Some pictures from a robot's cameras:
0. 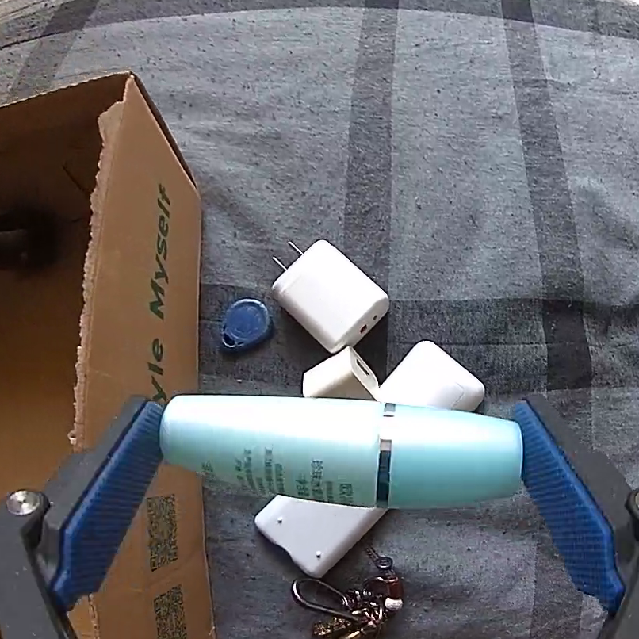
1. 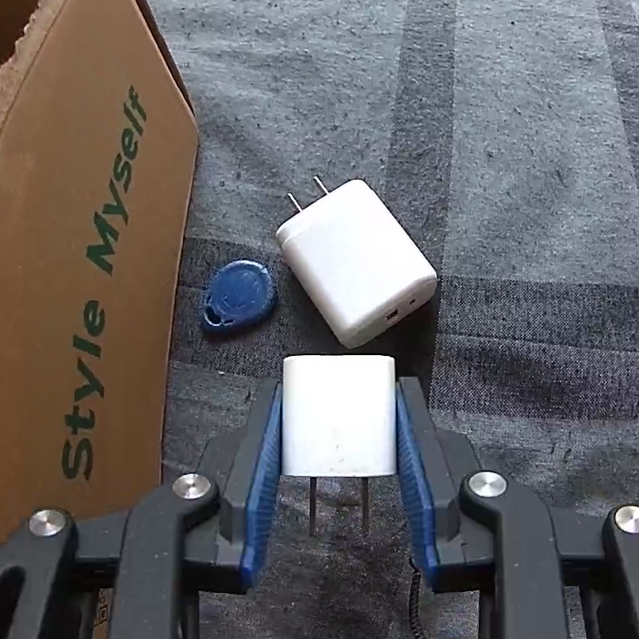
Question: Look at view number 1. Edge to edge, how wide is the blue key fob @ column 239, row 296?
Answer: About 3.0 cm

